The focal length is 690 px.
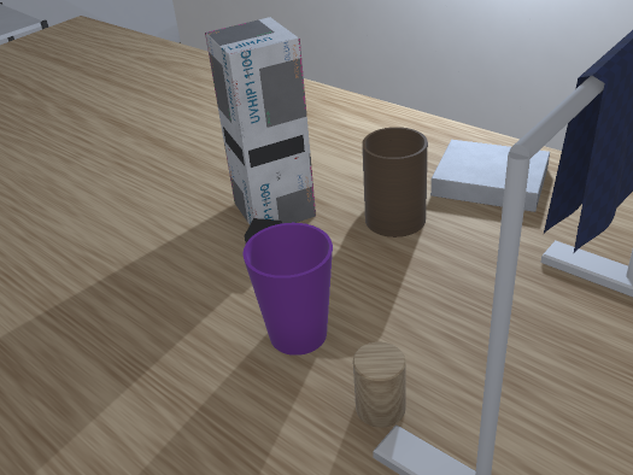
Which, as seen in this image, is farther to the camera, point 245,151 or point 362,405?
point 245,151

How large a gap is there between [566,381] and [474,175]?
28.4 centimetres

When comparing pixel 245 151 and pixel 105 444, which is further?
pixel 245 151

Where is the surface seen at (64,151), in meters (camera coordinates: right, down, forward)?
(-0.351, -0.120, 0.951)

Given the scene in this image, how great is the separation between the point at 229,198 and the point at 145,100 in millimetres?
337

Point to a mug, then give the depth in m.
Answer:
(394, 181), 0.695 m

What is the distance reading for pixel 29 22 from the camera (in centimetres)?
188.6

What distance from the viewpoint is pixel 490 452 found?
44.2 centimetres

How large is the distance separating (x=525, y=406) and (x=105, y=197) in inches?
21.68

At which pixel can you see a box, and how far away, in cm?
(263,119), 68.3 cm

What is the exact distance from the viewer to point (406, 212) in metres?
0.72

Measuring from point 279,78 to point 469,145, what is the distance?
279 millimetres

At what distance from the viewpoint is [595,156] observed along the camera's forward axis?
38.8 centimetres

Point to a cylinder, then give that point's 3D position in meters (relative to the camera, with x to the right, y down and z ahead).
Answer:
(380,383), at (0.047, 0.108, 0.510)

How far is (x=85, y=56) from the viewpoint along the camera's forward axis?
4.074 ft

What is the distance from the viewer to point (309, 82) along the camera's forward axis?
1072 mm

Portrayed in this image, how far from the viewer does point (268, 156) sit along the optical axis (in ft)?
2.32

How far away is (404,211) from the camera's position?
2.353 feet

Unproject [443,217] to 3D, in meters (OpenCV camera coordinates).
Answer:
(0.139, -0.022, 0.759)
